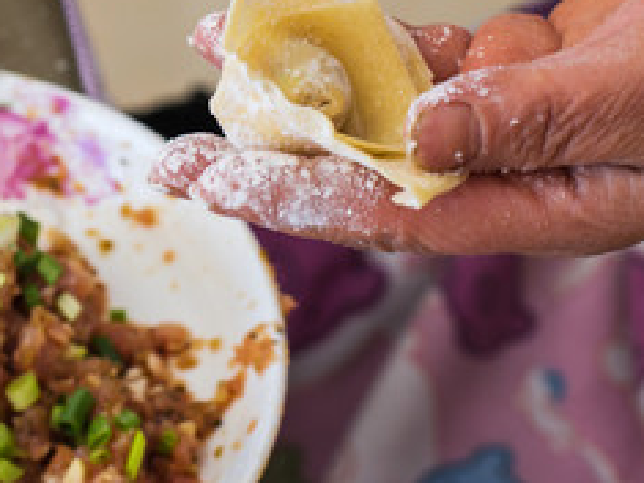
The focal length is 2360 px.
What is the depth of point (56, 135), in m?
0.675
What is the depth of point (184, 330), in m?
0.638
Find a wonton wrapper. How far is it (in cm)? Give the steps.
Location: (302, 50)
Edge pixels: (231, 4), (450, 187)
Size in pixels = sqrt((450 - 231)^2 + (187 - 4)^2) = 285 px
Physical size ≈ 7.0 cm
Depth = focal length * physical size / size in pixels = 2360 * 7.0 / 285 = 58.0 cm
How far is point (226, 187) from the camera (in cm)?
55.5
